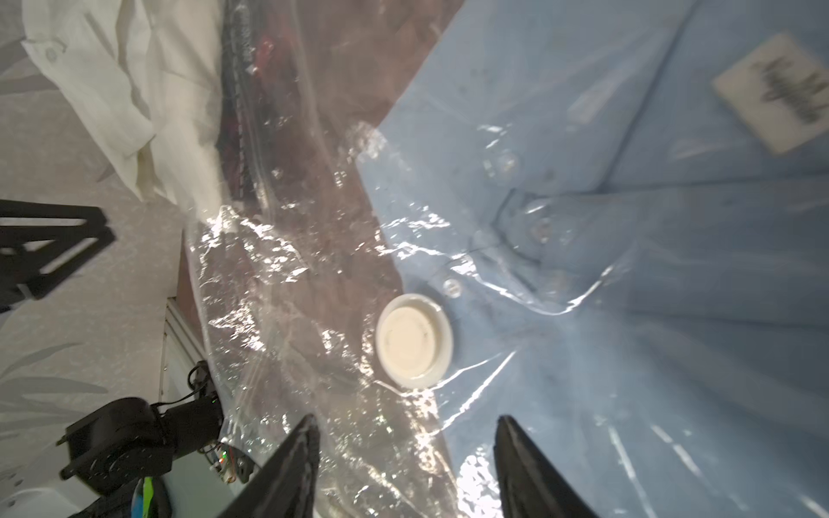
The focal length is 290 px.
The lateral offset of the blue shirt at (673, 314) from the gripper fingertips is 119 millimetres right.
For the fingertips to be even with the blue shirt at (673, 314), the arm must advance 45 millimetres.
